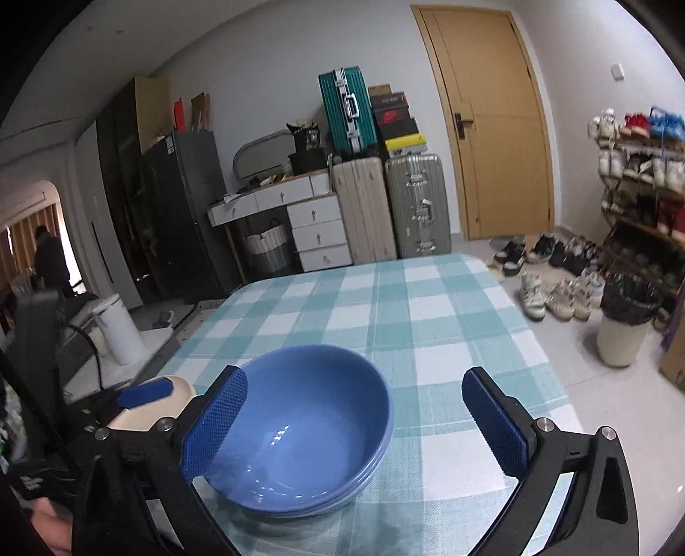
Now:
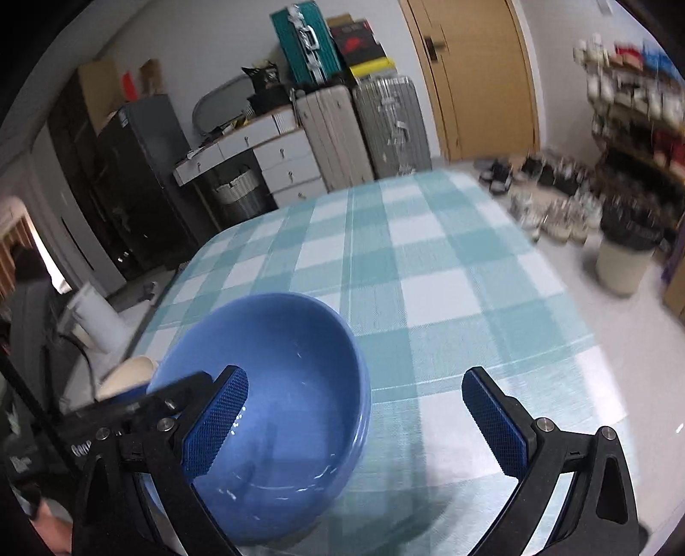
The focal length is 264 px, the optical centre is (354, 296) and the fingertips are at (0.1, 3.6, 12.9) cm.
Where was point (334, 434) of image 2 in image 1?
[355, 454]
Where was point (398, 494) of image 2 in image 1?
[400, 506]
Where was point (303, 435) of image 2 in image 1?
[328, 455]
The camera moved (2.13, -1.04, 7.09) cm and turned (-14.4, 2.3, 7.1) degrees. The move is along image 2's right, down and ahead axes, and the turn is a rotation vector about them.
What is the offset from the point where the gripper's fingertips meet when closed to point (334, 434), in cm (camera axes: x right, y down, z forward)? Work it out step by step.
In image 1: (355, 454)
Lens distortion: too large to triangulate
Estimated depth ≈ 17.8 cm
Right of the camera ≈ -1.5 cm
Down from the camera ≈ 10.4 cm
Offset = (right, down, depth) − fingertips = (-1.5, 10.4, 17.8) − (0.1, 3.6, 12.9) = (-1.6, 6.8, 4.9) cm
Between the fingers? no
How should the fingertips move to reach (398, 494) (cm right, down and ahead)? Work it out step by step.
In image 1: (400, 506)
Lens distortion: too large to triangulate
Estimated depth ≈ 14.7 cm
Right of the camera ≈ 3.1 cm
Down from the camera ≈ 14.1 cm
Offset = (right, down, depth) − fingertips = (3.1, 14.1, 14.7) − (0.1, 3.6, 12.9) = (3.0, 10.5, 1.8) cm
Between the fingers? no
